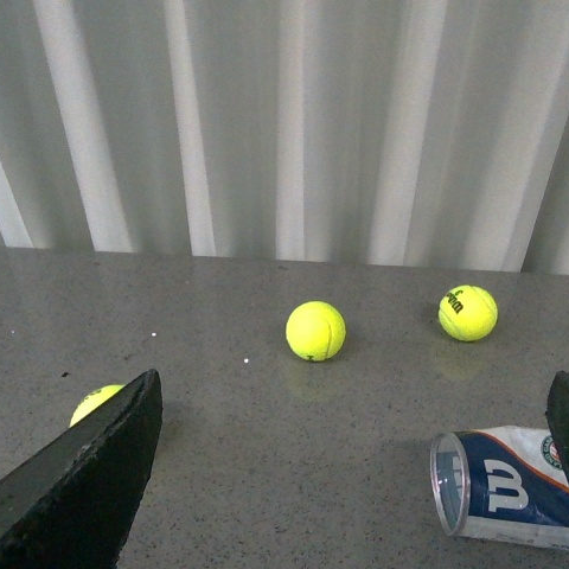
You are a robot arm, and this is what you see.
[INFO] the can axial distance ahead of gripper: 0.15 metres
[INFO] required lateral move for the can: Right
